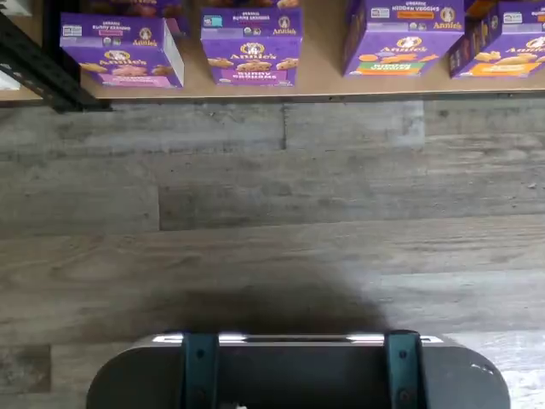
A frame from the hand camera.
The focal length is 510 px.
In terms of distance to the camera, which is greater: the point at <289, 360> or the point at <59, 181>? the point at <59, 181>
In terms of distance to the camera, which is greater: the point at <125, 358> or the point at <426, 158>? the point at <426, 158>
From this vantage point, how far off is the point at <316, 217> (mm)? around 954 mm
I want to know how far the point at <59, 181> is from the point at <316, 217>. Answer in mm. around 479 mm
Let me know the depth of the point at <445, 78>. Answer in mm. around 912 mm
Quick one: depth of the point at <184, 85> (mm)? around 896 mm
